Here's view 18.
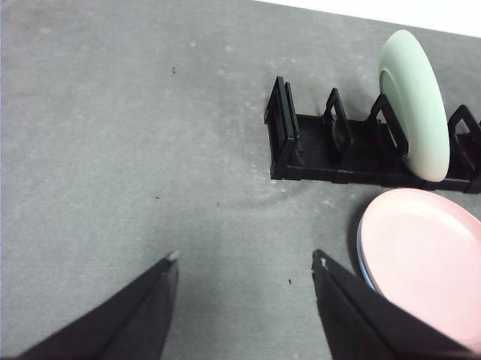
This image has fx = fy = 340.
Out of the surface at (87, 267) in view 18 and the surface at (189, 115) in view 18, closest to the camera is the surface at (87, 267) in view 18.
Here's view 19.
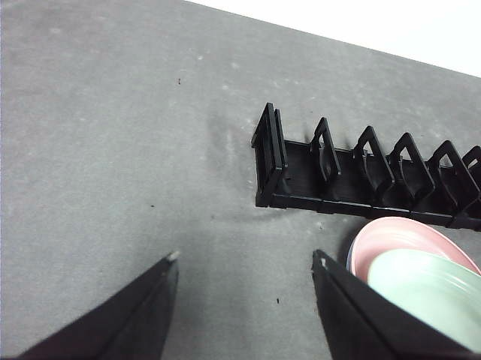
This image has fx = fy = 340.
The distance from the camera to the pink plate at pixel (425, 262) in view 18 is 41.7 cm.
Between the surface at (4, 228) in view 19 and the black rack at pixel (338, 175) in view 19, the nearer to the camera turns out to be the surface at (4, 228) in view 19.
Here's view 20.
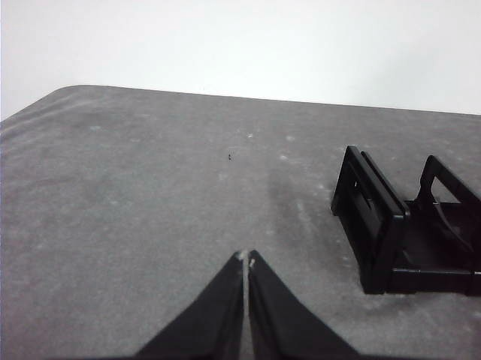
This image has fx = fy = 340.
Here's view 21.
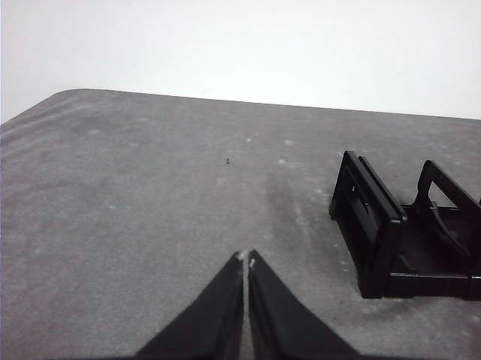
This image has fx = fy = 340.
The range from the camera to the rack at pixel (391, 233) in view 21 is 24.8 cm.
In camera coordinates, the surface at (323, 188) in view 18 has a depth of 45.9 cm.
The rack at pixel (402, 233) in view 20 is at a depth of 24.8 cm.
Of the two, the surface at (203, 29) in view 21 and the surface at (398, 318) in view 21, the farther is the surface at (203, 29) in view 21.
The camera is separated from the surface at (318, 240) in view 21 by 33.9 cm.
